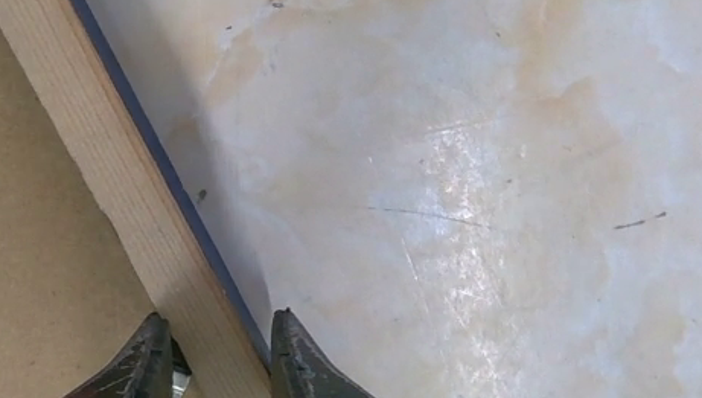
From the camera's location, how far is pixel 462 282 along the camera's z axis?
6.50 inches

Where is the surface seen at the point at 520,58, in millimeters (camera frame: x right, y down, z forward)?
(37, -31, 159)

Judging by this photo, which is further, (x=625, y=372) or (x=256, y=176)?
(x=625, y=372)

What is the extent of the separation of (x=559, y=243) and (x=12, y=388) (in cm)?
13.7

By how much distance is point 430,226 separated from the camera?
162mm

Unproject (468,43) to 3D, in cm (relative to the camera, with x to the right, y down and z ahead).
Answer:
(2.5, -3.5, 15.6)

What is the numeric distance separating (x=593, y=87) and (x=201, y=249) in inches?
3.81

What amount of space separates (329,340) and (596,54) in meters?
0.090

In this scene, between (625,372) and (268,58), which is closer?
(268,58)

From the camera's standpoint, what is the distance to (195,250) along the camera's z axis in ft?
0.465

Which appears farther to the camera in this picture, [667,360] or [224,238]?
[667,360]

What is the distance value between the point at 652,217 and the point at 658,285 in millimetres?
17

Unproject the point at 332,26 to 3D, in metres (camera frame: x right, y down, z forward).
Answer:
(-0.005, -0.038, 0.151)

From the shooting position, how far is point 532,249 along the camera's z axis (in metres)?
0.167

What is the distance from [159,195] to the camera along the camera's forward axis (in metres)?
0.140

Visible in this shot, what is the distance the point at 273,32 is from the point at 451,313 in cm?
7.9

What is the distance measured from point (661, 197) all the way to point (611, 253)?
0.017 m

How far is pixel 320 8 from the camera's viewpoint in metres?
0.150

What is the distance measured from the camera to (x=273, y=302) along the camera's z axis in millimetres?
159

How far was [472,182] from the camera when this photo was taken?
0.162m

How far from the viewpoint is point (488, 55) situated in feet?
0.517
